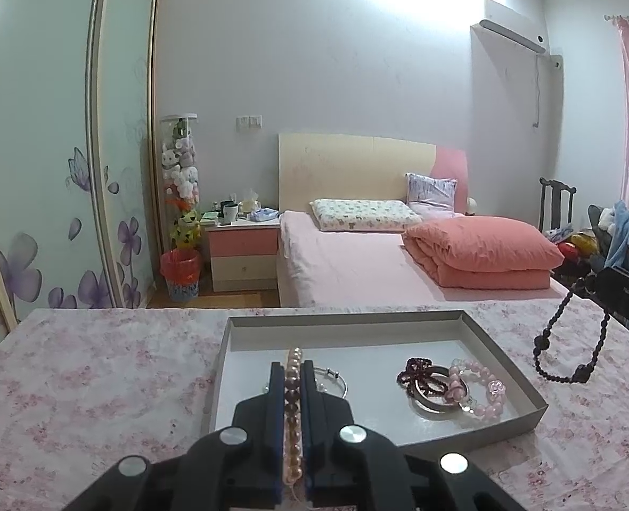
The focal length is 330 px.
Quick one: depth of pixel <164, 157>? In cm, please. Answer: 189.7
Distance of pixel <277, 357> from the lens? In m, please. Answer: 0.370
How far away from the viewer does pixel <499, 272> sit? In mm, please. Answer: 1272
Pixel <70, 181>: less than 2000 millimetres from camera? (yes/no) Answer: yes
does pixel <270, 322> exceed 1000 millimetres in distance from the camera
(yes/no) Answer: no
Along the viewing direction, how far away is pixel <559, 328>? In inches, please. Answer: 17.8
